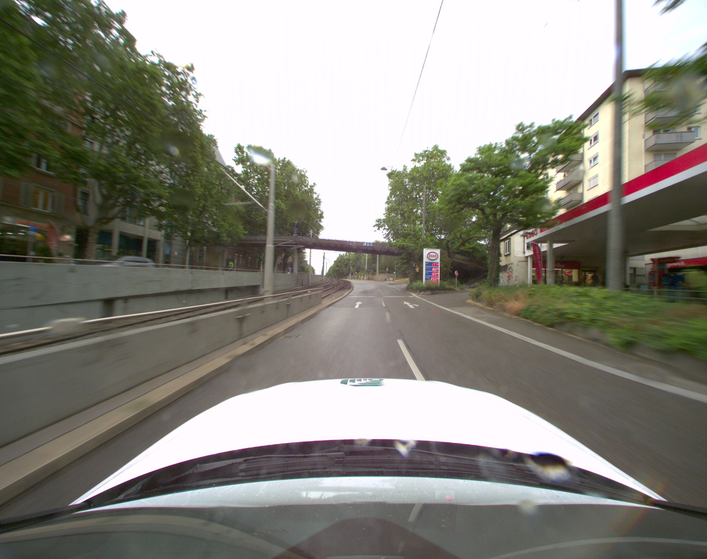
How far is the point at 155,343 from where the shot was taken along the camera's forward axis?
377 centimetres

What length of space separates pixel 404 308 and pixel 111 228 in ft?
110

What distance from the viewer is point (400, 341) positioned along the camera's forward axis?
654cm

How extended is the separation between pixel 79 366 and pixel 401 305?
1466 cm

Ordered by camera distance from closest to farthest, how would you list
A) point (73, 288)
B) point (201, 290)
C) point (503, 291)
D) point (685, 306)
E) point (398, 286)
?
point (685, 306), point (73, 288), point (503, 291), point (201, 290), point (398, 286)

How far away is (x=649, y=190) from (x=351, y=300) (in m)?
16.6

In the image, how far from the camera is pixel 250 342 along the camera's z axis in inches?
231

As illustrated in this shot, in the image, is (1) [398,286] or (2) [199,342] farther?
(1) [398,286]

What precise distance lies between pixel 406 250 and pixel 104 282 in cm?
2588

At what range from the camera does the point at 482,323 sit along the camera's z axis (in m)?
9.34

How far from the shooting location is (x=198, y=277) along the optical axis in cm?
1733

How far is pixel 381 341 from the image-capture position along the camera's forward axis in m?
6.58

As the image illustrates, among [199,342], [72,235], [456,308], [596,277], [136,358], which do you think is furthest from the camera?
[596,277]

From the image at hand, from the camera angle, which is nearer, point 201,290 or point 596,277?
point 201,290

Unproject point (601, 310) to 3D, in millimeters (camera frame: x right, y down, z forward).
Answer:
(6126, 804, 6666)

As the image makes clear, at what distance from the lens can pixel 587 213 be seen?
14927 millimetres

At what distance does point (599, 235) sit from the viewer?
19.9 meters

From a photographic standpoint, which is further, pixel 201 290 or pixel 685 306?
pixel 201 290

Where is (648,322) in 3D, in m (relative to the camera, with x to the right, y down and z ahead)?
(6.02, 0.90, 5.49)

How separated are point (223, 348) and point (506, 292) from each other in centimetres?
1247

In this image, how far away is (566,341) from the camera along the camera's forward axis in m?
6.60

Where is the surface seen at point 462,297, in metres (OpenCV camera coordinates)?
(8.74, 1.62, 22.21)

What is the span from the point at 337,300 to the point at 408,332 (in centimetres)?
1223
